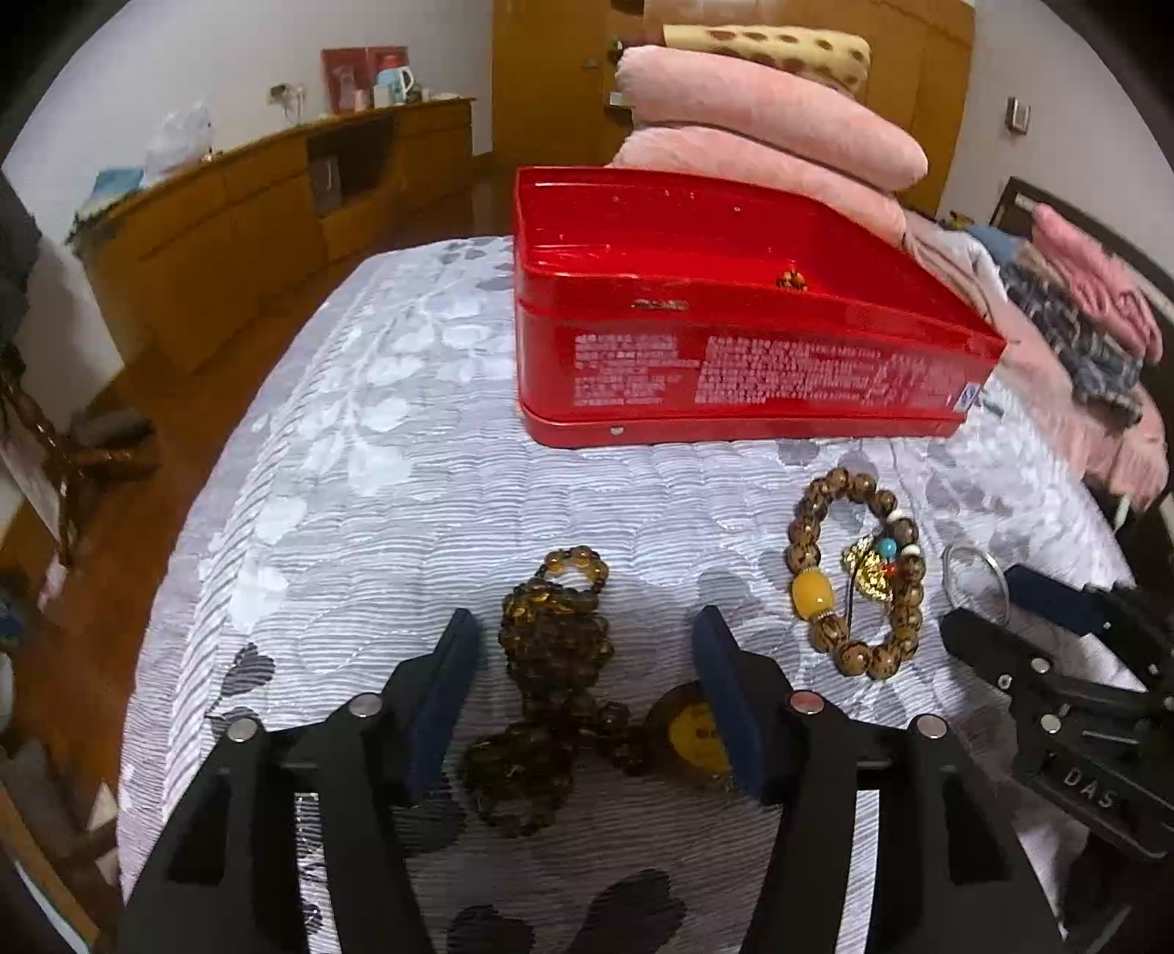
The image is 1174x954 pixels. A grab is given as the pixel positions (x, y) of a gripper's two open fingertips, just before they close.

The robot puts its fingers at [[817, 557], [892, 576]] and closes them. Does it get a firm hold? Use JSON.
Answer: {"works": false, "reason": "too_narrow"}

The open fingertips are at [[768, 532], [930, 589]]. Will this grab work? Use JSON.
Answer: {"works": true}

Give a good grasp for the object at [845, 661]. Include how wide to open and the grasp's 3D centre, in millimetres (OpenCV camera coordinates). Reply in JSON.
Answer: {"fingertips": [[758, 536], [936, 594]], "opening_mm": 79, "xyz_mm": [94, 24, 136]}

